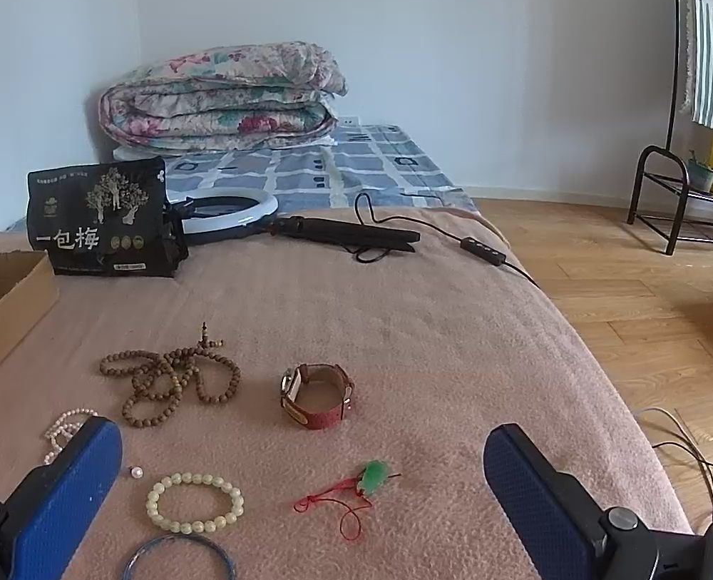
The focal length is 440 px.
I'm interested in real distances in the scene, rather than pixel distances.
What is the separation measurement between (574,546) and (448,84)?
5.981 ft

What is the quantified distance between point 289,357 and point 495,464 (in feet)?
1.009

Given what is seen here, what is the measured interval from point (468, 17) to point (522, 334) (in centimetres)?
157.9

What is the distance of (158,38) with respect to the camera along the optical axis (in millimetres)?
1410

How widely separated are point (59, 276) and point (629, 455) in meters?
0.701

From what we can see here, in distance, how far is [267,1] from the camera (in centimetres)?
139.9

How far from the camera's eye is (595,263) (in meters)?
1.363

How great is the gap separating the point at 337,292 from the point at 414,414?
20.2cm

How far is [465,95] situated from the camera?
1.653 m

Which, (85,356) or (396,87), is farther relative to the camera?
(396,87)

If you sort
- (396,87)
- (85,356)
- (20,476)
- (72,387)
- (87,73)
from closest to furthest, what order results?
(20,476) < (72,387) < (85,356) < (87,73) < (396,87)

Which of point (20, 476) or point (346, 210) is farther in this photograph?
point (346, 210)

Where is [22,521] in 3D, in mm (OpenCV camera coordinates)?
(-59, 43, 54)

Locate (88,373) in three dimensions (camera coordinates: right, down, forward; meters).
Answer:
(-0.250, 0.080, 0.352)

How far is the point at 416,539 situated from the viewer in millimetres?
240

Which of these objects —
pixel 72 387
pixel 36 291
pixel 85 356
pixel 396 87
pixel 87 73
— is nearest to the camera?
pixel 72 387

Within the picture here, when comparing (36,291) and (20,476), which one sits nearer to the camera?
(20,476)

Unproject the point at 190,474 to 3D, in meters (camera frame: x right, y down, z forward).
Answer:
(-0.113, 0.130, 0.270)

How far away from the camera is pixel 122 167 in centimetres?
48.2

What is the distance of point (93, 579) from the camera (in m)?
0.189

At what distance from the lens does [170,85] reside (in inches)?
42.99

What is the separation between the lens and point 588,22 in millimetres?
1489

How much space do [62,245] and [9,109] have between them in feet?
1.862
